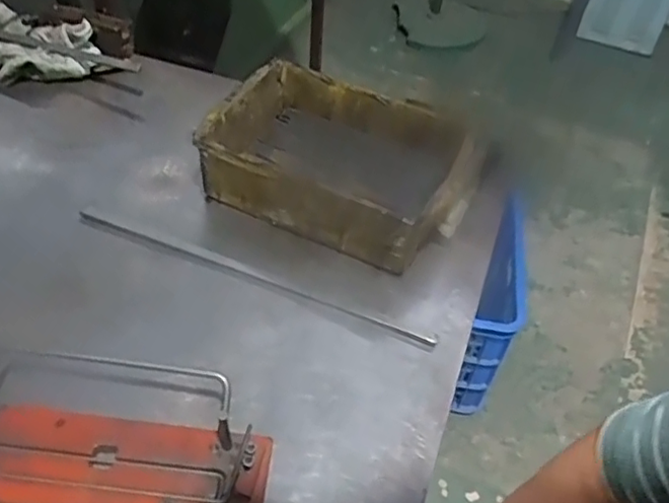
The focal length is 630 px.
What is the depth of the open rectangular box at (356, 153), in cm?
65.4
